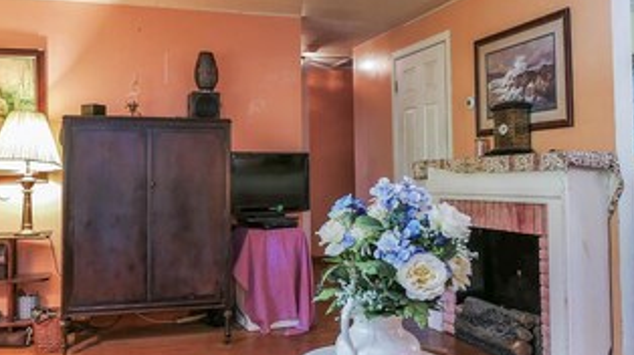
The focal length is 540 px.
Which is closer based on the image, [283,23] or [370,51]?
[283,23]

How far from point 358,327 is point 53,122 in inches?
123

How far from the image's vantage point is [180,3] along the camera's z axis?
382 centimetres

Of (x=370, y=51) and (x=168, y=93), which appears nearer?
(x=168, y=93)

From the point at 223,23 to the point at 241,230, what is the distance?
163 centimetres

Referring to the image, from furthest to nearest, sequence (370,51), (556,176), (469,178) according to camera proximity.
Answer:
(370,51) > (469,178) > (556,176)

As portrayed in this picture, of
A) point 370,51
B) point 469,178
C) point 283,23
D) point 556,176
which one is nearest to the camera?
point 556,176

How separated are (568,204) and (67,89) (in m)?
3.20

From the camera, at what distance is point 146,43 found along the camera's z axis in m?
3.85

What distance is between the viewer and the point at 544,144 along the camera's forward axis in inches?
134

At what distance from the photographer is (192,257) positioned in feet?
11.0

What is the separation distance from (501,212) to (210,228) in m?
1.76

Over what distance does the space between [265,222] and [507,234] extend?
1550 mm

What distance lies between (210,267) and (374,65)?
2652 millimetres

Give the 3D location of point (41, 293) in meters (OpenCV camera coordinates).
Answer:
(-1.92, 0.80, 3.54)

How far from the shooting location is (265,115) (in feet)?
13.8

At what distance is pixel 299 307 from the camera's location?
3632 mm

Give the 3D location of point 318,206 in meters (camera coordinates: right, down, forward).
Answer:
(-0.03, 0.35, 6.52)

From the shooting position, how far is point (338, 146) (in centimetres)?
670

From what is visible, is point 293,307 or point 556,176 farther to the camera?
point 293,307

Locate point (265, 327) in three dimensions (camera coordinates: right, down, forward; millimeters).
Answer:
(-361, 993, 3551)

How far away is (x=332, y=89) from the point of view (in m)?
6.72

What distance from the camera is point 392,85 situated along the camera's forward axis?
4.83 metres
